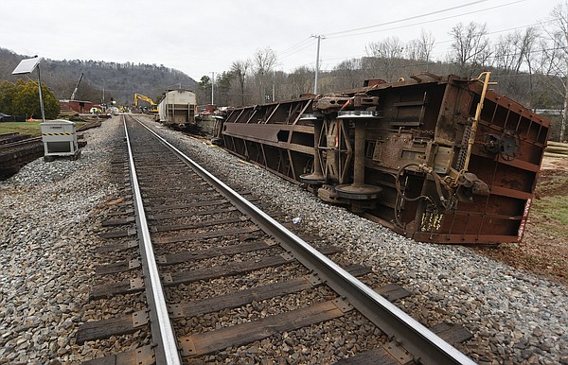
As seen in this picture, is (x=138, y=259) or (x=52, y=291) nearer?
(x=52, y=291)

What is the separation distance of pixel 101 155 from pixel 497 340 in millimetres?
11966

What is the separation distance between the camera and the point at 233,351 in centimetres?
225

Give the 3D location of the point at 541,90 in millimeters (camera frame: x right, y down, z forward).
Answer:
(28369, -10188, 37312)

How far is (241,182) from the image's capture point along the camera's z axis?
7395 mm

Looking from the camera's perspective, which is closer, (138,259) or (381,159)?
(138,259)

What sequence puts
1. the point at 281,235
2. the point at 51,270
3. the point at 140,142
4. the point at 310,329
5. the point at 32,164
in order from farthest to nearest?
the point at 140,142, the point at 32,164, the point at 281,235, the point at 51,270, the point at 310,329

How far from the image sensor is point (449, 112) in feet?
14.3

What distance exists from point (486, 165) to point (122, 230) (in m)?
5.06

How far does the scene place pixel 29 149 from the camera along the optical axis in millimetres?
9742

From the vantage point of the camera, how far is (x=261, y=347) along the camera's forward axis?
2.30m

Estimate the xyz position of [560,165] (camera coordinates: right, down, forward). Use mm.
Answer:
(11084, -663, 13531)

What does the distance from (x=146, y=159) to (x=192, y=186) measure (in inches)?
173

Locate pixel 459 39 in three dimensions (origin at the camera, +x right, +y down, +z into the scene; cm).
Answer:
(2308, -1885, 4444)

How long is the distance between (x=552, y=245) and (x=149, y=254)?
697 cm

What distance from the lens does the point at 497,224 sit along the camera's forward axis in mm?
5328

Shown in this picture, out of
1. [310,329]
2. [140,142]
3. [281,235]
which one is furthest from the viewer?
[140,142]

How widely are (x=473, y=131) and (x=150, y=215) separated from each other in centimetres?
454

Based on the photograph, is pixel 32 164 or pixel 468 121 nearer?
pixel 468 121

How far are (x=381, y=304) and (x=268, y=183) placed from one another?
517cm

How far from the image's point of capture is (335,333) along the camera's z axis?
8.02 feet

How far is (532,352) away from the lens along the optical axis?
2.29m

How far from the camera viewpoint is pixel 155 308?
99.8 inches
